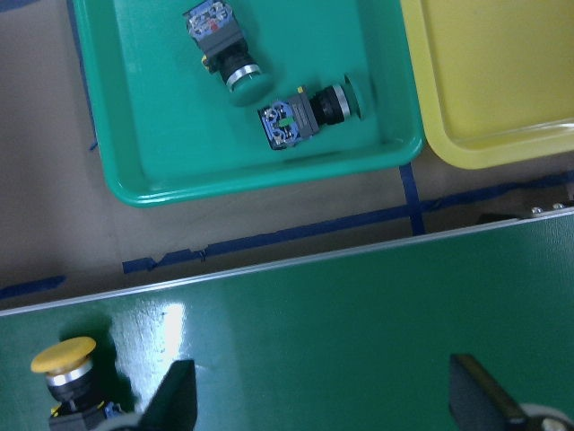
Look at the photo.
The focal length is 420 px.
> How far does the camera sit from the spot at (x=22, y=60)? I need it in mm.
343 millimetres
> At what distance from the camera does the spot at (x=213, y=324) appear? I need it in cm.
28.4 centimetres
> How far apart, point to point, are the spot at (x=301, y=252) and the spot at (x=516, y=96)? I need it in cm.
21.4 centimetres
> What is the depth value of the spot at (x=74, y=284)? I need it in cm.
35.4 centimetres
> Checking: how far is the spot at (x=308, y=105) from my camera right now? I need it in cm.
31.0 centimetres
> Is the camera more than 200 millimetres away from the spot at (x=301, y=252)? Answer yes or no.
yes
